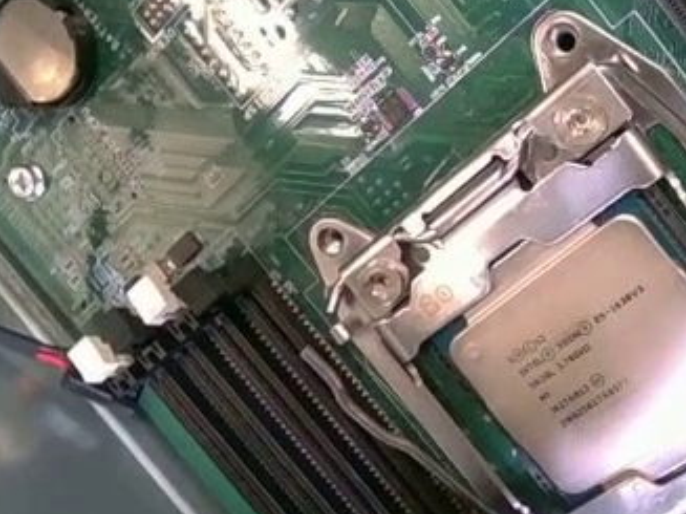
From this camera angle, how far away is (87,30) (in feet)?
0.567

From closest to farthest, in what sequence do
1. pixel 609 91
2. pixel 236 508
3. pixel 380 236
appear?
pixel 609 91, pixel 380 236, pixel 236 508

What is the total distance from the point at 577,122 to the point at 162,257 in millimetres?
91

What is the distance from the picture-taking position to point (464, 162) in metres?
0.151

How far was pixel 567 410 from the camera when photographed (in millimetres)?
147

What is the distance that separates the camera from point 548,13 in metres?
0.142

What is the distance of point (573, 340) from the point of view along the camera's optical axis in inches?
5.65

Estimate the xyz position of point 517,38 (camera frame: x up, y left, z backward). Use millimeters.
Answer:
(38, -30, -145)

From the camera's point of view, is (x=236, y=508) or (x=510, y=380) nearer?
(x=510, y=380)

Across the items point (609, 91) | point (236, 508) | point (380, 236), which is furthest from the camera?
point (236, 508)

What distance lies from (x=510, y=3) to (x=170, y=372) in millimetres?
101

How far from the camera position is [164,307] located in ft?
0.520

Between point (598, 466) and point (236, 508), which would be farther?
point (236, 508)

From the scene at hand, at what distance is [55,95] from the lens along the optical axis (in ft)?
0.574

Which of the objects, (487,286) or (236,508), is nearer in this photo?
(487,286)

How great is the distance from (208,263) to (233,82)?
37mm

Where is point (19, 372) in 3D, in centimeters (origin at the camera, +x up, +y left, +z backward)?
(-2.4, 6.7, -17.7)

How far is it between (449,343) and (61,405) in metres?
0.085

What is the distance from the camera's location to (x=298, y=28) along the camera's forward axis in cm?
15.9

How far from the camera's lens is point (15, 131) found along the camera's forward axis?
186 mm

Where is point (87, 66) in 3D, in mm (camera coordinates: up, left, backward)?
(37, 50, -173)

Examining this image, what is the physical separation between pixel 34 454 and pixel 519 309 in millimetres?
100

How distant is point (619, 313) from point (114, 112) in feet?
0.356
